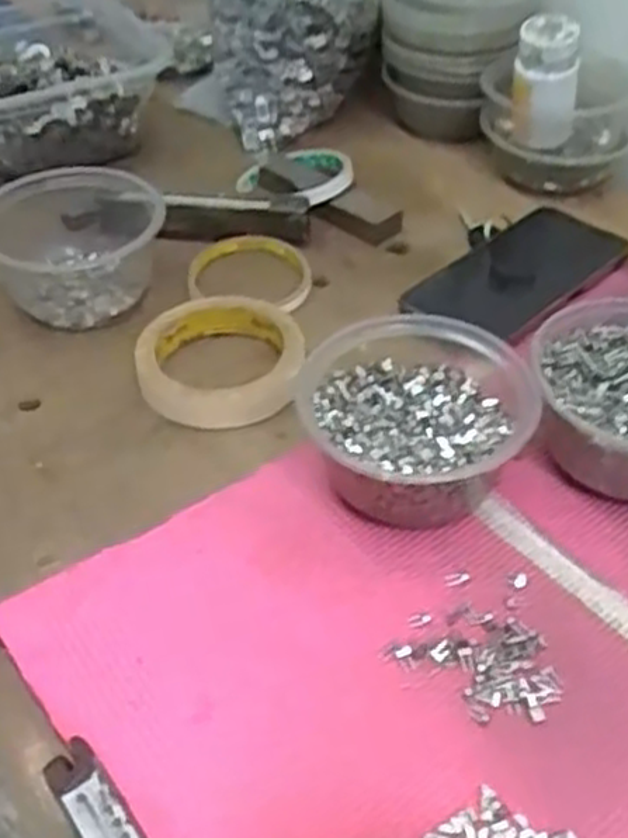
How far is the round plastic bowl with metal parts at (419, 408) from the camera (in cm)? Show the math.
Edge pixels: (295, 408), (543, 408)
True size ~ 12.6 cm
Size in pixels = 543 - 295 = 248 px
Focal length ~ 980 px
Distance from the camera = focal length * true size / size in pixels = 980 * 12.6 / 248 = 49.8 cm
